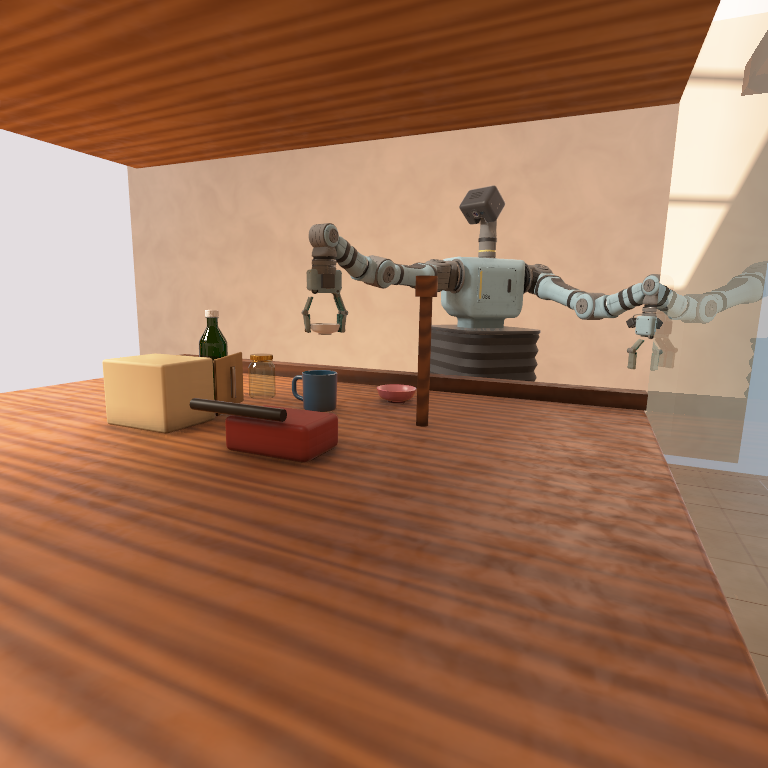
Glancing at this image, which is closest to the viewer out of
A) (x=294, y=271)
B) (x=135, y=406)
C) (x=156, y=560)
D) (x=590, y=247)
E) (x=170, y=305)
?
(x=156, y=560)

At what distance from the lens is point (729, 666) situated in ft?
1.145

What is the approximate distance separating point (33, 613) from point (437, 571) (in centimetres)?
34.0

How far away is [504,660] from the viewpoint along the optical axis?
1.151ft

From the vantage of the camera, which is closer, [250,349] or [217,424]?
[217,424]

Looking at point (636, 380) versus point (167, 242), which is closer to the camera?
point (636, 380)

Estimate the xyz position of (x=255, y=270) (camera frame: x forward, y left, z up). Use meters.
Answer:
(5.331, 1.401, 1.237)

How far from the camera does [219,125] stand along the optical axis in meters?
0.890

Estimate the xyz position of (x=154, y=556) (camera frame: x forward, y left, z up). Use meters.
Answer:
(0.482, 0.226, -0.170)

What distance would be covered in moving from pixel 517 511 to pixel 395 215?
437.6 centimetres

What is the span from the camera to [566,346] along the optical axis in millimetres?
4187

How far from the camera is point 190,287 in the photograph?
18.790ft

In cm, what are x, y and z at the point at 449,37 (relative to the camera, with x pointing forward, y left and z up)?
(57.8, -7.7, 41.0)

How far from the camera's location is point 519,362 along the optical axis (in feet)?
5.473

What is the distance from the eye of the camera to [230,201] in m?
5.325

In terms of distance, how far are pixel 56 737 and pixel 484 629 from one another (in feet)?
0.942

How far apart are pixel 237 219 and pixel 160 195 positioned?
3.775 feet

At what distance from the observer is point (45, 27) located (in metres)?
0.572

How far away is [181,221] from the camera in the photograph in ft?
18.483

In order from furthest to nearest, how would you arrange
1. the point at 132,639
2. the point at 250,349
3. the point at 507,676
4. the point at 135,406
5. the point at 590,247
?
1. the point at 250,349
2. the point at 590,247
3. the point at 135,406
4. the point at 132,639
5. the point at 507,676

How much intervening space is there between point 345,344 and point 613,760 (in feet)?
15.821

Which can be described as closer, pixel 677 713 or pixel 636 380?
pixel 677 713

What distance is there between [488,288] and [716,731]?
1497 mm
